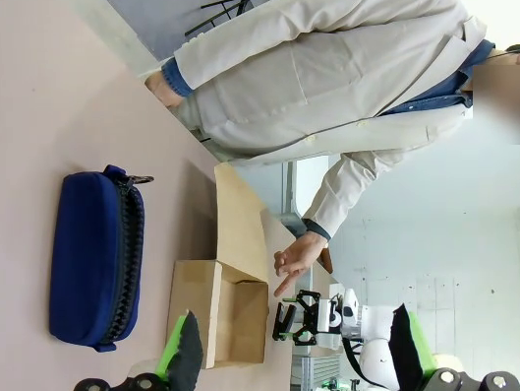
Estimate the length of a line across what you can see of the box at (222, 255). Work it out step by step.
True size ≈ 41.1 cm
Edges: (214, 366), (229, 166)
Apparent size = √((229 - 214)² + (366 - 166)²) = 201 px
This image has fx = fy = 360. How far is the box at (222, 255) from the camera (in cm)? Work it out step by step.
Distance from the camera = focal length × true size / apparent size = 360 × 41.1 / 201 = 73.6 cm
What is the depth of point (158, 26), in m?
1.866
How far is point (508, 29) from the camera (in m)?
1.704
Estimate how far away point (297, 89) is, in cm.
67.6
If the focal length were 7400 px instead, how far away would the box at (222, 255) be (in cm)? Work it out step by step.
Distance from the camera = focal length × true size / apparent size = 7400 × 41.1 / 201 = 1513.1 cm
